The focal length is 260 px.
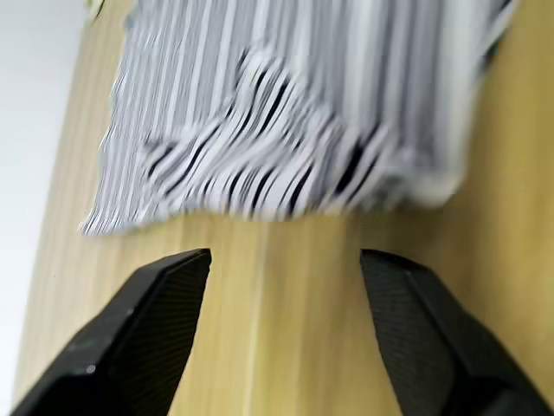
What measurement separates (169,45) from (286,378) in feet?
1.024

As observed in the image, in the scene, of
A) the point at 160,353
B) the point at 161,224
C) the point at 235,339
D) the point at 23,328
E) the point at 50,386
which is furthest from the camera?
the point at 23,328

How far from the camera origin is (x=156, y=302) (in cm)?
6.3

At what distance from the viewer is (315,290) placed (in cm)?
12.5

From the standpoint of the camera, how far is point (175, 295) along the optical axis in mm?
72

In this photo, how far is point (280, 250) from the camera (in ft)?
0.462

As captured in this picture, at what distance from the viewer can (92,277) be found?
311 millimetres

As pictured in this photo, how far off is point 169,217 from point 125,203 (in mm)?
100

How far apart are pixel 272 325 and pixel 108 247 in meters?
0.244

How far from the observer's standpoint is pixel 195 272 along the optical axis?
8.6 centimetres

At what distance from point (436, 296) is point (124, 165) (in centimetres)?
32.9

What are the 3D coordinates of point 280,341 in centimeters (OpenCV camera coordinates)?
(0.0, 5.9, 13.3)

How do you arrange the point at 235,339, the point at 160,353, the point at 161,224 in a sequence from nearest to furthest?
the point at 160,353, the point at 235,339, the point at 161,224

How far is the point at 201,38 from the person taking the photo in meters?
0.221

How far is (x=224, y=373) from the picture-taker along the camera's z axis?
15.3 centimetres

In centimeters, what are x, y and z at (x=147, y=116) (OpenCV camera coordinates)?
(-14.0, -11.5, 27.4)

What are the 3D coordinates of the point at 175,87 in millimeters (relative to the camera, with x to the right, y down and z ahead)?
(-97, -128, 241)

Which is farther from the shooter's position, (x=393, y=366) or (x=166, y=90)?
(x=166, y=90)

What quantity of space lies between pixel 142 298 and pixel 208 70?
20.1 cm

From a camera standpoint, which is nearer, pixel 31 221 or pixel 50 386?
pixel 50 386

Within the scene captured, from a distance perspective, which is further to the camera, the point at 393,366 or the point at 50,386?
the point at 393,366

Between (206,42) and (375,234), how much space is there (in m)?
0.211

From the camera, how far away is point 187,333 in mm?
82
